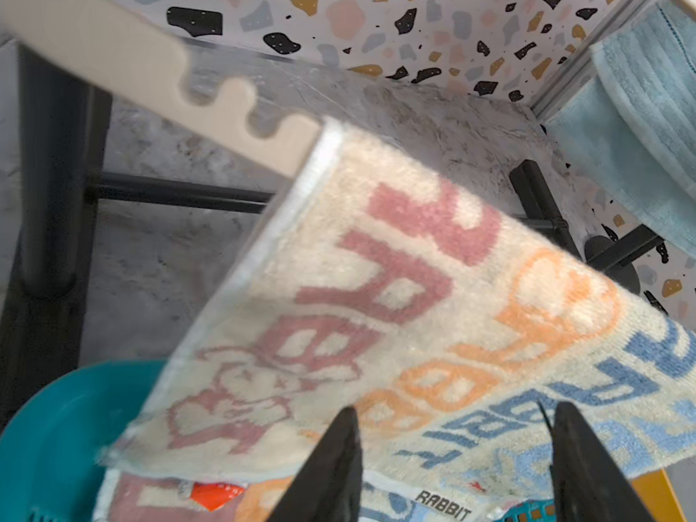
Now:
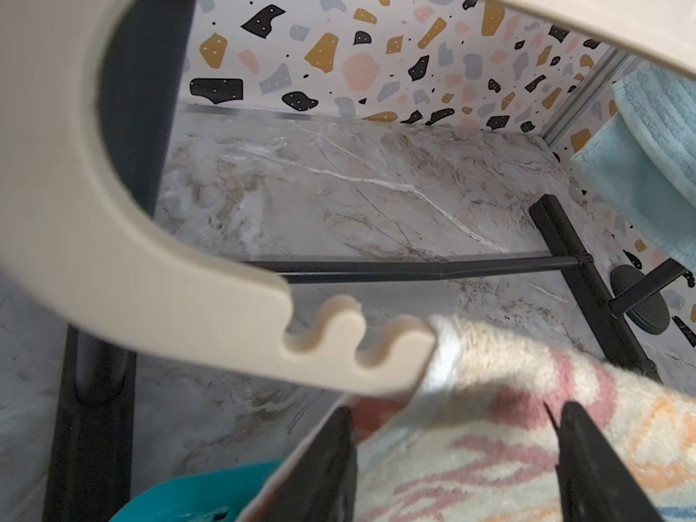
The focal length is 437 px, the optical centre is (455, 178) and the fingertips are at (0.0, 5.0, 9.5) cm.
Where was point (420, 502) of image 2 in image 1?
[332, 339]
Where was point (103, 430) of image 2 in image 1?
[49, 325]
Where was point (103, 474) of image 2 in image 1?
[46, 365]
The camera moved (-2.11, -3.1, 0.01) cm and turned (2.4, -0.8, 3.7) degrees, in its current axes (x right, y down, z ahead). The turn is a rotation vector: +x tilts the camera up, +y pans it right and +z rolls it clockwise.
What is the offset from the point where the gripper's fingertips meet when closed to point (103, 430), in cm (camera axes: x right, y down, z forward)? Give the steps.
Same point in image 1: (49, 325)
Lens distortion: small, but non-square pixels can throw off triangulation
Depth by eye ≈ 24.5 cm
Right of the camera ≈ -19.8 cm
Down from the camera ≈ 13.2 cm
From the fingertips = (right, down, depth) - fingertips = (-19.8, 13.2, 24.5) - (0.0, 5.0, 9.5) = (-19.8, 8.2, 15.0) cm
Between the fingers? no
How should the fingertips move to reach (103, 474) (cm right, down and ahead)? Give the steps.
Same point in image 1: (46, 365)
Lens distortion: small, but non-square pixels can throw off triangulation
Depth by eye ≈ 23.5 cm
Right of the camera ≈ -19.0 cm
Down from the camera ≈ 14.9 cm
From the fingertips = (right, down, depth) - fingertips = (-19.0, 14.9, 23.5) - (0.0, 5.0, 9.5) = (-19.0, 9.9, 14.0) cm
Between the fingers? no
